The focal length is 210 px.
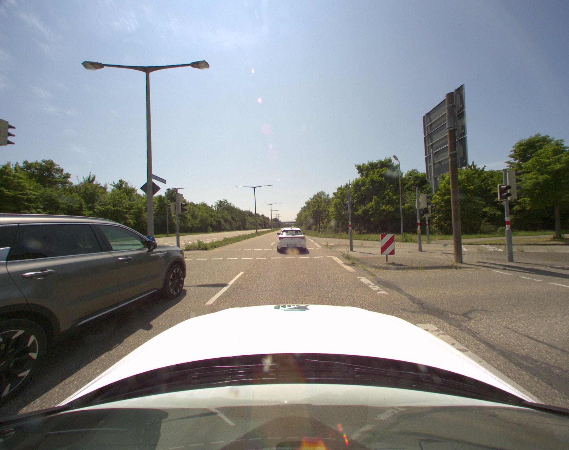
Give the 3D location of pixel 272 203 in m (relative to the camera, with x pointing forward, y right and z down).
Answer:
(69.87, -5.08, -6.47)

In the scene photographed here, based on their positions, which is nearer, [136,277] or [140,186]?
[136,277]

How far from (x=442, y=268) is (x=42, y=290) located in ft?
29.8

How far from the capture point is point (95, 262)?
9.32ft

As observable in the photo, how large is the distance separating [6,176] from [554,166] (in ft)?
168

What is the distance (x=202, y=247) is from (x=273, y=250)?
4992mm

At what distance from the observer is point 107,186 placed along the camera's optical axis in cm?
3843

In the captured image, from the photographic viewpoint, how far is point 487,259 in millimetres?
8620

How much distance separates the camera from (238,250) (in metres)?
13.7

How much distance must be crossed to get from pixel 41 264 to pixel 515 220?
1435 inches

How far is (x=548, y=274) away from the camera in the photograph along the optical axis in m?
6.02

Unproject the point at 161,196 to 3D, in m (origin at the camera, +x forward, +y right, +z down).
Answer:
(44.49, -26.44, -5.60)

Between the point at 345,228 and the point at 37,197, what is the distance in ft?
142

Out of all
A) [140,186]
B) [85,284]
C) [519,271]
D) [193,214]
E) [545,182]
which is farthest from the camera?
[193,214]

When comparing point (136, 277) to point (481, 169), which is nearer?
point (136, 277)

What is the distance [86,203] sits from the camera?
3210 centimetres

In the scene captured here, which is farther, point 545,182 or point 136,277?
point 545,182

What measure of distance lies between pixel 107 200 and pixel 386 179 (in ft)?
139

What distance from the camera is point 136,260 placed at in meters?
3.47

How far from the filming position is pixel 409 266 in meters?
7.06

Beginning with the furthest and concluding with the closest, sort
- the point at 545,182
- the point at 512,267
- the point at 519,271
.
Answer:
the point at 545,182 > the point at 512,267 > the point at 519,271

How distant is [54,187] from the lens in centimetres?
3204

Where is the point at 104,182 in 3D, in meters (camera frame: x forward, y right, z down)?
(37.90, -32.70, -7.29)
